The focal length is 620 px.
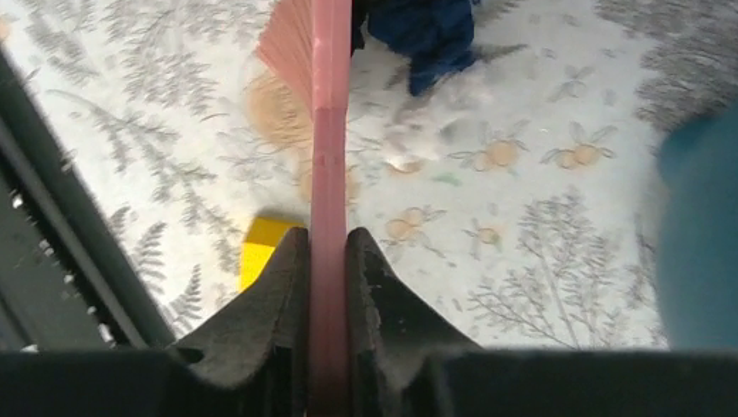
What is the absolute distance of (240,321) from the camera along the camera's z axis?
0.089 m

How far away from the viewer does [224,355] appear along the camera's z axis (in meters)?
0.075

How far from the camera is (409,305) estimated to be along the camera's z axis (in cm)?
9.7

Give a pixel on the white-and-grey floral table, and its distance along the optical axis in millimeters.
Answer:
(576, 285), 312 millimeters

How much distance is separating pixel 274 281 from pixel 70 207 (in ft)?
0.805

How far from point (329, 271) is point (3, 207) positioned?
26.3 cm

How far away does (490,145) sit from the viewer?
0.280 m

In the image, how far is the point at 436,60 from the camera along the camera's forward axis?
0.836 feet

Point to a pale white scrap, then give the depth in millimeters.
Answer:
[406,141], 281 millimeters

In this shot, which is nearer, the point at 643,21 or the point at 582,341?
the point at 643,21

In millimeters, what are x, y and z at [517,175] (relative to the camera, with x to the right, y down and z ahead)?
(68, -16, 286)

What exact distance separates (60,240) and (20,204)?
27 millimetres

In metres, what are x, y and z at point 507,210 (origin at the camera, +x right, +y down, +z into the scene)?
(0.065, 0.001, 0.295)

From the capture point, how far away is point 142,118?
28.1cm

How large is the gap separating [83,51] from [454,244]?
0.197m

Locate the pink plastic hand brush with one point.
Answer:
(331, 30)

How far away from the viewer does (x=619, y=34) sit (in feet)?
0.836

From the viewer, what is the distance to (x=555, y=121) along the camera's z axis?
0.273 metres

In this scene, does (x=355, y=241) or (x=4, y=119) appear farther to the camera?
(x=4, y=119)

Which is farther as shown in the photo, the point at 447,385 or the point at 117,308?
the point at 117,308
